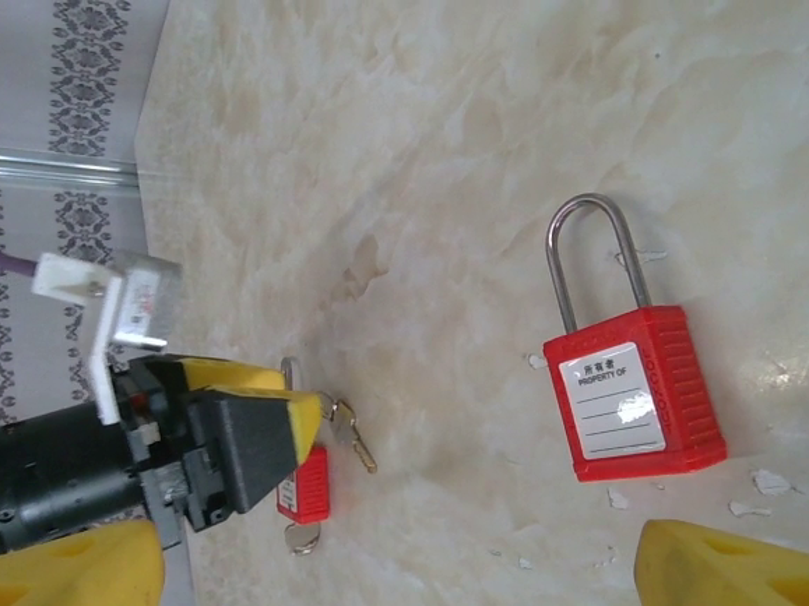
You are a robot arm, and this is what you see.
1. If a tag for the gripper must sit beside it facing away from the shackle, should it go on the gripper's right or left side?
left
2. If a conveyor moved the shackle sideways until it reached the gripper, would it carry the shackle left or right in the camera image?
left
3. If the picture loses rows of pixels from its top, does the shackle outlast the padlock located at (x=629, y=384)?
no
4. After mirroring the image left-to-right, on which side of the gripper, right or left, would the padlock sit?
left
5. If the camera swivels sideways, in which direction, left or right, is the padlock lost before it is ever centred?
left
